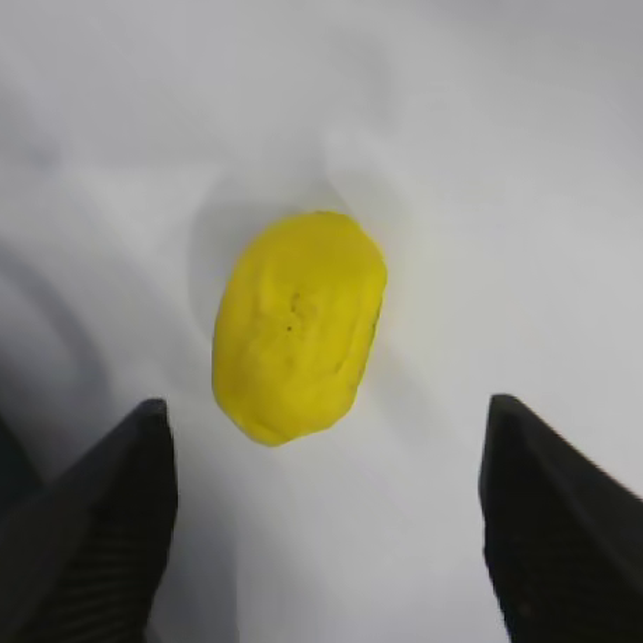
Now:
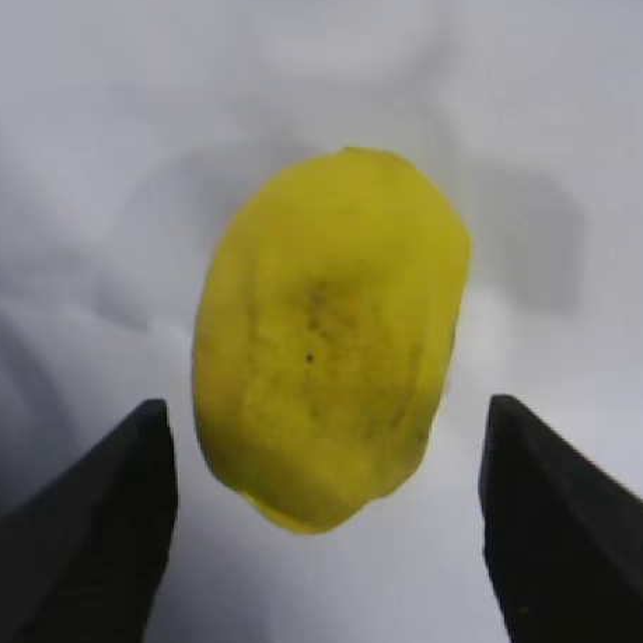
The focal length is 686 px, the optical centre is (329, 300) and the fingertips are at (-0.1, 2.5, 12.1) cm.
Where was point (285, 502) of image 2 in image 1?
[263, 419]
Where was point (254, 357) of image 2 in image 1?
[255, 326]
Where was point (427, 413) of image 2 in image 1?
[357, 371]
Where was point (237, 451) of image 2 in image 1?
[237, 384]
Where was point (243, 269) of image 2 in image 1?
[253, 273]
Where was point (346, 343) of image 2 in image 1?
[311, 321]
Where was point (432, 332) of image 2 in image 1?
[361, 319]
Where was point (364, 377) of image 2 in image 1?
[320, 341]
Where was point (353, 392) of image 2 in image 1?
[313, 350]
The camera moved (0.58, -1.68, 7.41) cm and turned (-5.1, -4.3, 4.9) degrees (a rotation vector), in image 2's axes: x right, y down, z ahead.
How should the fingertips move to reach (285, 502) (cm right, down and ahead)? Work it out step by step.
Match in image 1: (263, 419)
Lens distortion: small
With the camera's turn undone = (263, 419) rotated by (5.1, 4.3, -4.9) degrees = (323, 360)
Parallax in y = 360 - 502 = -142 px
Pixels from centre = 360 - 300 = 60 px
Depth = (focal length * move down - pixels from centre * move ahead) / parallax = (686 * (-1.68) - 60 * 7.41) / (-142) = (-1152.48 - 444.6) / (-142) = -1597.08 / (-142) = 11.2 cm
Right of the camera = (x - centre x) * depth / focal length = (285 - 329) * 11.2 / 686 = -0.7 cm
Down from the camera = (y - centre y) * depth / focal length = (502 - 300) * 11.2 / 686 = 3.3 cm
From the fingertips = (right, down, depth) - fingertips = (-0.7, 3.3, 11.2) - (-0.1, 2.5, 12.1) = (-0.6, 0.8, -0.9) cm
Between the fingers? yes
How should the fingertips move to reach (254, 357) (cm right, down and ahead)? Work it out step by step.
Match in image 1: (255, 326)
Lens distortion: small
With the camera's turn undone = (255, 326) rotated by (5.1, 4.3, -4.9) degrees = (307, 269)
Parallax in y = 269 - 357 = -88 px
Pixels from centre = 269 - 300 = -31 px
Depth = (focal length * move down - pixels from centre * move ahead) / parallax = (686 * (-1.68) - (-31) * 7.41) / (-88) = (-1152.48 - (-229.71)) / (-88) = -922.77 / (-88) = 10.5 cm
Right of the camera = (x - centre x) * depth / focal length = (254 - 329) * 10.5 / 686 = -1.1 cm
Down from the camera = (y - centre y) * depth / focal length = (357 - 300) * 10.5 / 686 = 0.9 cm
From the fingertips = (right, down, depth) - fingertips = (-1.1, 0.9, 10.5) - (-0.1, 2.5, 12.1) = (-1.0, -1.6, -1.6) cm
Between the fingers? no
